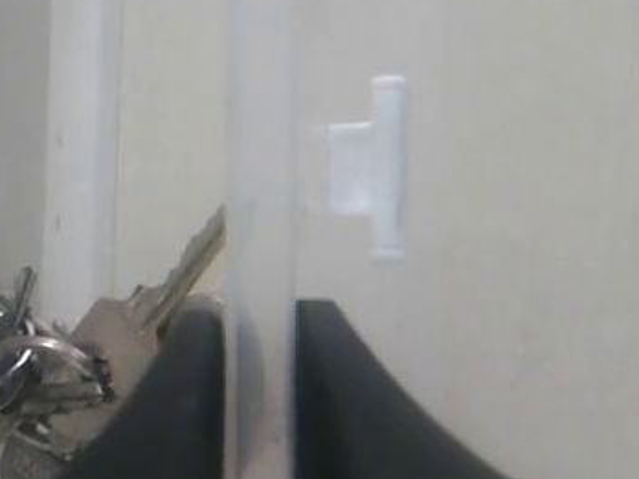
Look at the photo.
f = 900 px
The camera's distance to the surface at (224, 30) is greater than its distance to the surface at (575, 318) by 46 mm.
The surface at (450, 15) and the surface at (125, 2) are 114 mm apart.
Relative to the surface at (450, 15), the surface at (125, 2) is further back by 51 mm.
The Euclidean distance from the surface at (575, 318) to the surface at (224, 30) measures 133 mm.
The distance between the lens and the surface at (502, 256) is 239 mm.
